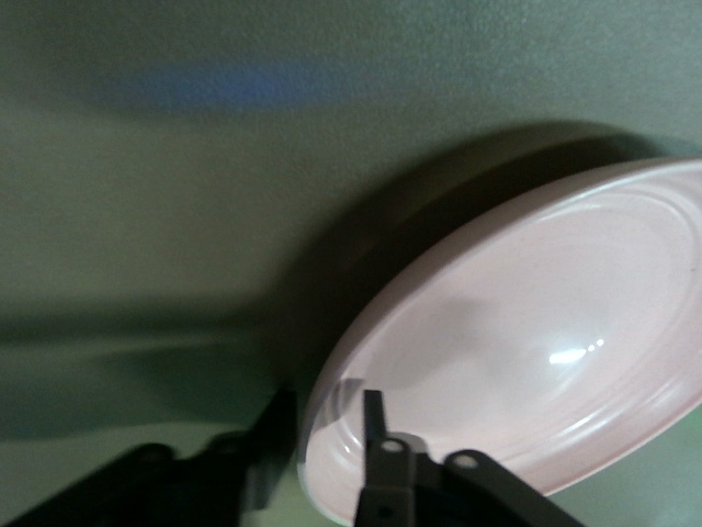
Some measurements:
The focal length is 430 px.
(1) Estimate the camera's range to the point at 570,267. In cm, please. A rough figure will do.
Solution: Depth: 14 cm.
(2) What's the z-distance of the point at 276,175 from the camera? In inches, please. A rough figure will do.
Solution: It's 4 in away.
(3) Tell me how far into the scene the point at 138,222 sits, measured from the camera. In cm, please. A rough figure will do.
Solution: Roughly 10 cm from the viewpoint.
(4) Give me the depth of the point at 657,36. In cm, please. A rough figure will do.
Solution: Around 11 cm.
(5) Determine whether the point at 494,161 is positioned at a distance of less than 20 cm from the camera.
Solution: Yes
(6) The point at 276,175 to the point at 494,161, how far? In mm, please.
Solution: Best guess: 61 mm.
